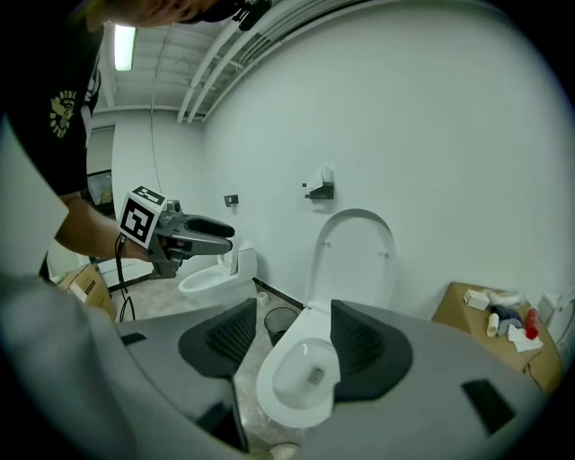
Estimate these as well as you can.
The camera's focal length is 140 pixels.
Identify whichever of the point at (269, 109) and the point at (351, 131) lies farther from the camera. the point at (269, 109)
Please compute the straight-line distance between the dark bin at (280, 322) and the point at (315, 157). 133.9 centimeters
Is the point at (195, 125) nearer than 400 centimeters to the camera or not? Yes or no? yes
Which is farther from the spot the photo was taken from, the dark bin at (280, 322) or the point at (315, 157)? the dark bin at (280, 322)
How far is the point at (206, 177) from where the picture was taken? 211.5 centimeters
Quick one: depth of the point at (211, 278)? 114.9 centimeters
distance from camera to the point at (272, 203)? 116.3 centimeters
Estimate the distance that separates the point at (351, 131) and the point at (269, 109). 80.3 centimeters
